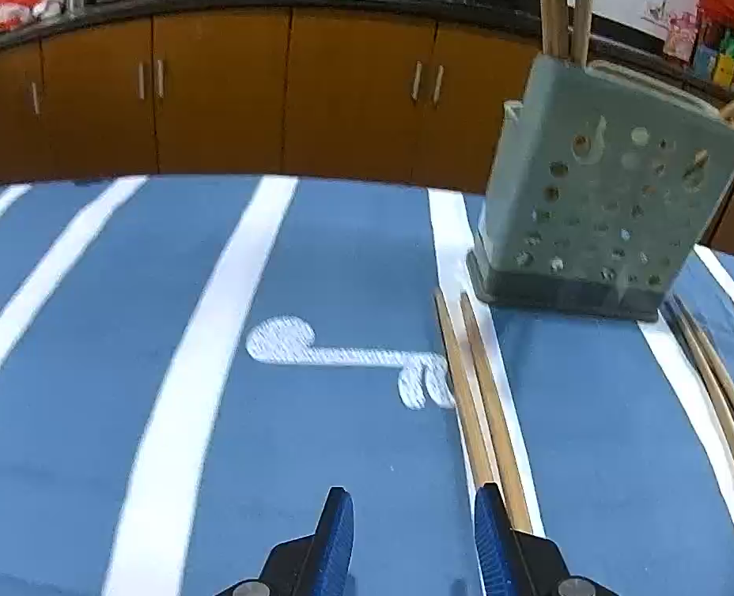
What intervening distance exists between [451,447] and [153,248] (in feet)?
0.733

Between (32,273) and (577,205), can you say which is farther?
(32,273)

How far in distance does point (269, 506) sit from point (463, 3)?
143.5 centimetres

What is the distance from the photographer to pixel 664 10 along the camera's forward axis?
4.995 ft

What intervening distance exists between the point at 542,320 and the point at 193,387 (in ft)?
0.636

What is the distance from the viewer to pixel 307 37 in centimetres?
117.8

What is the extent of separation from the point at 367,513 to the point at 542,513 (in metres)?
0.070

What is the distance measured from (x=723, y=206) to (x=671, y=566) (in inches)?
72.63

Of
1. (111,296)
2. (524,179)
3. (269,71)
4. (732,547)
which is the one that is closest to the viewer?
(732,547)

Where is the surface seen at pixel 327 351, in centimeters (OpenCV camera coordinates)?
(-1.9, 2.5, 23.4)

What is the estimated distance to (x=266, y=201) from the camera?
355 mm

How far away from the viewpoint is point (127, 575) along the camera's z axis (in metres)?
0.134

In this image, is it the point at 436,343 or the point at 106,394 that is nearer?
the point at 106,394

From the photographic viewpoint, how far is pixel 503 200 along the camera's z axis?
254mm

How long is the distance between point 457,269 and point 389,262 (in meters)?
0.043

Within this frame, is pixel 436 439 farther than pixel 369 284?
No

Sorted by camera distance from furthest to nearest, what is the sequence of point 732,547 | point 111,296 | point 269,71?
point 269,71
point 111,296
point 732,547

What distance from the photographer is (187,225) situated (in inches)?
12.68

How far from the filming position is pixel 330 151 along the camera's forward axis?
4.551 ft

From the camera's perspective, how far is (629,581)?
14.4 centimetres

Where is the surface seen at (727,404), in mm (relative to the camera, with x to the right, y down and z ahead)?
(214, 56, 228)

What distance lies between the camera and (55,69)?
44.13 inches

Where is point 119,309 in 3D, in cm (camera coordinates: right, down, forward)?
(-13.7, 0.2, 24.7)
